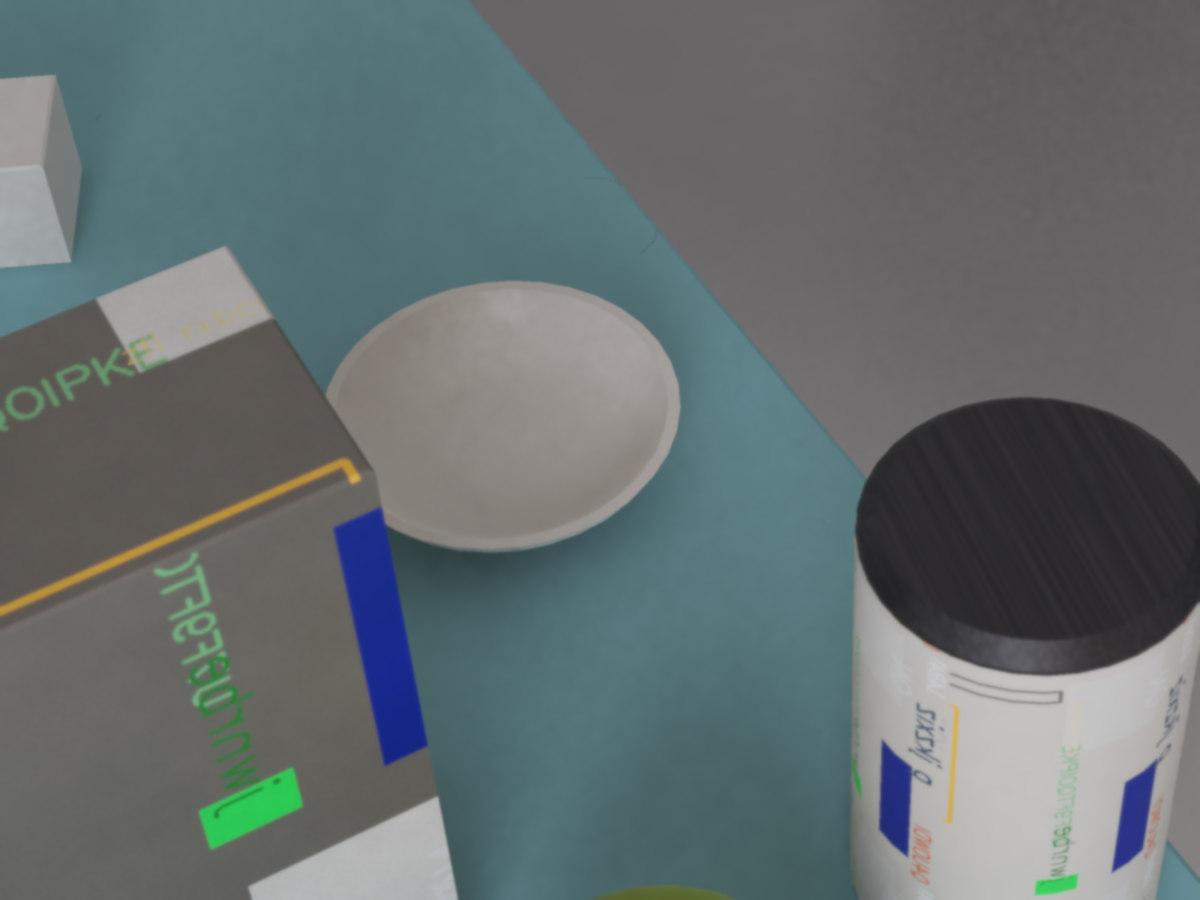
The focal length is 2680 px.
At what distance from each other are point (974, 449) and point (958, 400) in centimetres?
121.8

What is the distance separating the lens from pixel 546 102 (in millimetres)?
761

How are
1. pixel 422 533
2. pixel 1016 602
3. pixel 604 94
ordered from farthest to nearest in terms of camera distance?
pixel 604 94, pixel 422 533, pixel 1016 602

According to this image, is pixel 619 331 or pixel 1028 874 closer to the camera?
pixel 1028 874

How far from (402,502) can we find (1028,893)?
199 mm

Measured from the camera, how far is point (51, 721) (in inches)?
17.73

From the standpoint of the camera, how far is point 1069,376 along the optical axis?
5.640 feet

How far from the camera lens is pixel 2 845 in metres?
0.47

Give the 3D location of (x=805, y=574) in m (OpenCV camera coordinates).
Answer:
(0.049, 0.030, 0.643)

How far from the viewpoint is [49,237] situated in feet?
2.37

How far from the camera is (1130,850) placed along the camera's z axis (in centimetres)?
53.0

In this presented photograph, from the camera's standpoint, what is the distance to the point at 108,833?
478 millimetres

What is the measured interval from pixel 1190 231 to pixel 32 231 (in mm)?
1213

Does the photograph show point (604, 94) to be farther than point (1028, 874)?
Yes

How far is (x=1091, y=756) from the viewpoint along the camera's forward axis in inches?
19.52

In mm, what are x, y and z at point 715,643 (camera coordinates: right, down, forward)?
(27, 45, 631)

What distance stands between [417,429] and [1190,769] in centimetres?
94.1
